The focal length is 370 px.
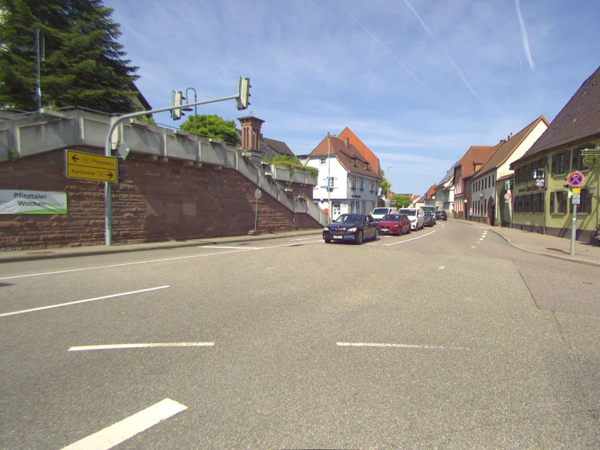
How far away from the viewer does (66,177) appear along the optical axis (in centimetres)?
1474

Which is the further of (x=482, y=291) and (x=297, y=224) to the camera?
(x=297, y=224)

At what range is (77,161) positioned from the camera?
14640mm

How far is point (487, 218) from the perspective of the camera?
4393 cm

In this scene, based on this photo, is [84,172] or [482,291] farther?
[84,172]

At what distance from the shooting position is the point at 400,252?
13661 mm

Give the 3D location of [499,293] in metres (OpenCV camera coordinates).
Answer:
(3.90, 1.28, 6.98)

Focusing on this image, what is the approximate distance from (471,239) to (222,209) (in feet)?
48.0

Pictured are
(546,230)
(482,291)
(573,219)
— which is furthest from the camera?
(546,230)

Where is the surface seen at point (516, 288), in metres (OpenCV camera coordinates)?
(4.67, 1.31, 7.69)

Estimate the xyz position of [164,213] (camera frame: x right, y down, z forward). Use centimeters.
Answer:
(-677, -56, 1894)

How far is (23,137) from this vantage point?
13629mm

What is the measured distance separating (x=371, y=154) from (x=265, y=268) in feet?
171

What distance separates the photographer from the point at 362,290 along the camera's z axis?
23.1 ft

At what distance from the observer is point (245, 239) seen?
65.3ft

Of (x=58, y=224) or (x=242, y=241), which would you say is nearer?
(x=58, y=224)

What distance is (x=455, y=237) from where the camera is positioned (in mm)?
21232

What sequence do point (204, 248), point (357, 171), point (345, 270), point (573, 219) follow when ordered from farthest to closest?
point (357, 171) → point (573, 219) → point (204, 248) → point (345, 270)

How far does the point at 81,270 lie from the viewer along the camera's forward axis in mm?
8621

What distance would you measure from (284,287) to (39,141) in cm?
1226

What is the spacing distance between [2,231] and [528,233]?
90.7 feet

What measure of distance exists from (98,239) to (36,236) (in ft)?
7.26

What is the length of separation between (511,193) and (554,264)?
1017 inches
